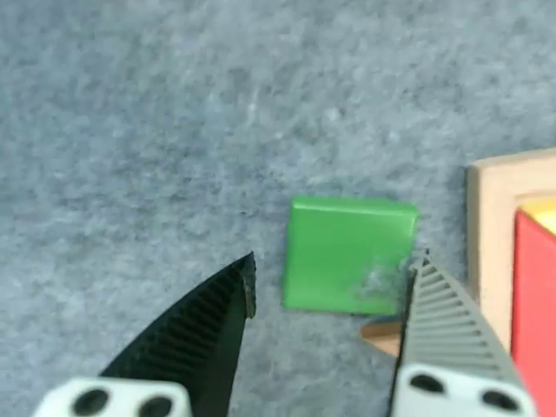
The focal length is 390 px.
Operator: Work out how far the green square seen at [347, 254] is from the camera's viewpoint. I need it in inches. Roughly is fine.
Robot: 4 in
Operator: depth of the tray seen at [486, 234]
a. 4 in
b. 7 in
Robot: a.
Operator: Estimate depth: the spot at pixel [354, 204].
a. 2 in
b. 4 in
c. 8 in
Robot: b.
Operator: The spot at pixel [385, 373] is how far from the camera?
a. 5 in
b. 3 in
c. 1 in
d. 12 in
Robot: a.
Operator: From the camera, how far is the spot at pixel [109, 390]?
a. 11 in
b. 6 in
c. 3 in
Robot: c.
Operator: how about the spot at pixel [288, 36], is it farther than 10 in from the camera
a. No
b. Yes
Robot: a.
Operator: distance the green square seen at [347, 254] and the spot at pixel [422, 203]
I need it in inches. Roughly is fine.
Robot: 1 in
